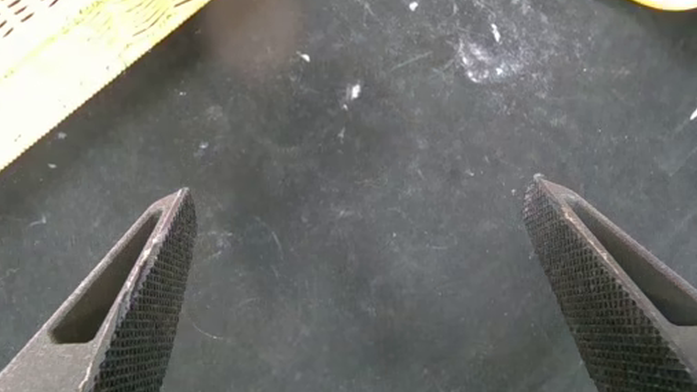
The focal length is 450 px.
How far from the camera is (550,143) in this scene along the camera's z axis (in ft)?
0.941

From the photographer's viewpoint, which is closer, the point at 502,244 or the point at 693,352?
the point at 693,352

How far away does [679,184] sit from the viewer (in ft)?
0.972

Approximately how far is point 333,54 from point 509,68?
11.2cm

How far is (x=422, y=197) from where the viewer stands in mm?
269

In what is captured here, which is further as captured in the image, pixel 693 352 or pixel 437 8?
pixel 437 8

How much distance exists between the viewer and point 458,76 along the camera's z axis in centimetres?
28.3

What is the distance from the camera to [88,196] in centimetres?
23.9

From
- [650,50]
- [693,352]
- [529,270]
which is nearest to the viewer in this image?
[693,352]

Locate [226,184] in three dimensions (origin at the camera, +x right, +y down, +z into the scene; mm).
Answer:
(-70, -6, 251)

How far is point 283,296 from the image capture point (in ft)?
0.816

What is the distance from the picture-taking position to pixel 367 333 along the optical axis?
0.253 metres

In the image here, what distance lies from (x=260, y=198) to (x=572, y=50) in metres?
0.222

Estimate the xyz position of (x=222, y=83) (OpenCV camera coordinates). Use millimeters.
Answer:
(-74, -66, 259)

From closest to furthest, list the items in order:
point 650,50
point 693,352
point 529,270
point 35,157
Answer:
point 693,352
point 35,157
point 529,270
point 650,50

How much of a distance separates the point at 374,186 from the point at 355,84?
0.206 ft

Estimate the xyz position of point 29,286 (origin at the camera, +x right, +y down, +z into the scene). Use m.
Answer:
(-0.173, 0.049, 0.228)

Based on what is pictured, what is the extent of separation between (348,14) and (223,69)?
84 millimetres

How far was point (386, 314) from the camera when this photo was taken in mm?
257

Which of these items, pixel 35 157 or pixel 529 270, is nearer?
pixel 35 157

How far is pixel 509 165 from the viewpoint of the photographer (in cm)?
28.1

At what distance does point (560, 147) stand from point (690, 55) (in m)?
0.117

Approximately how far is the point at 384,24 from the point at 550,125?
0.123 meters
